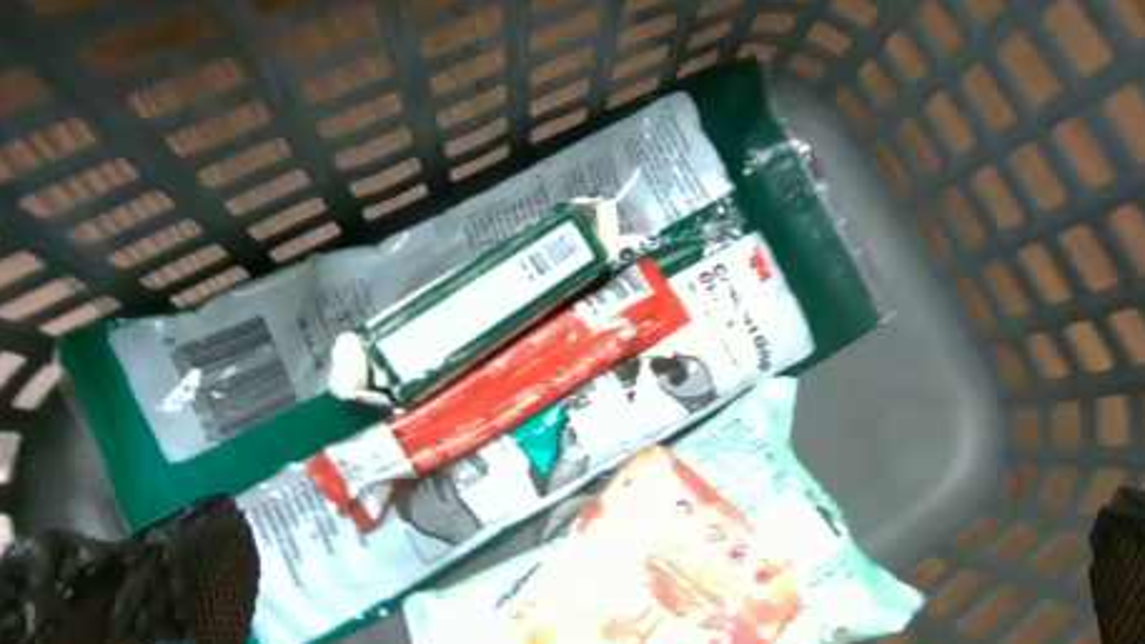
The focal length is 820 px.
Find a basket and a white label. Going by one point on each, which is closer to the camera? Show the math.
Basket: at (256, 13), depth ≈ 18.5 cm
White label: at (462, 319), depth ≈ 29.4 cm
Comparison: 18.5 < 29.4
Closer to the camera: basket
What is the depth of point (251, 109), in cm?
21.5
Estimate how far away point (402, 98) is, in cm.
24.6
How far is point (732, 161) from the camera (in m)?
0.360
